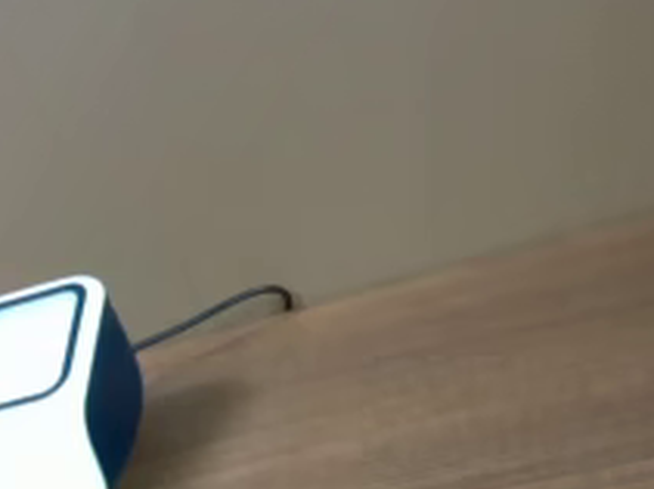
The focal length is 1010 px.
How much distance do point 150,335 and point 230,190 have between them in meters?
0.12

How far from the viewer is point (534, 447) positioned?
1.418 feet

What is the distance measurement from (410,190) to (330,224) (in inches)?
2.15

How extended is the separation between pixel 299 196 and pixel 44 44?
0.566 feet

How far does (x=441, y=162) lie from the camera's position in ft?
2.00

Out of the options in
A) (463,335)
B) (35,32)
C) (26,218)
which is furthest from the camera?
(26,218)

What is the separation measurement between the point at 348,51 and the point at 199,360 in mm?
211

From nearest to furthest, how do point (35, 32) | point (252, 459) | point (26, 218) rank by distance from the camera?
point (252, 459), point (35, 32), point (26, 218)

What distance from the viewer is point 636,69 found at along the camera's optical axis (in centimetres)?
58.1

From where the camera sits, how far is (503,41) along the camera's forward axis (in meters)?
0.58

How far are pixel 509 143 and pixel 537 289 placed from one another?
0.09 metres

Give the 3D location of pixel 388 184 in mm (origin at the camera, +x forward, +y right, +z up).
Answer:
(618, 38, 36)

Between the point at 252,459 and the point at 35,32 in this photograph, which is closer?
the point at 252,459

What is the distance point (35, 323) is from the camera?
541mm

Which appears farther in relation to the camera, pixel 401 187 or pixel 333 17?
pixel 401 187

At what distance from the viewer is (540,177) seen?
2.001ft

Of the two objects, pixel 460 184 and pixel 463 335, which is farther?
pixel 460 184

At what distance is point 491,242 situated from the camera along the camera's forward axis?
63.0 centimetres

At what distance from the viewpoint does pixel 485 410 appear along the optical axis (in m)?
0.47

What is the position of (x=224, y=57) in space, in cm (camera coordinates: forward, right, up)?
(59.3, -5.8, 10.8)

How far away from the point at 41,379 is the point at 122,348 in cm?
6.1

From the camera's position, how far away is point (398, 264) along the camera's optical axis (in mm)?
639

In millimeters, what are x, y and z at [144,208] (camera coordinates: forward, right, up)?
(635, -113, 21)
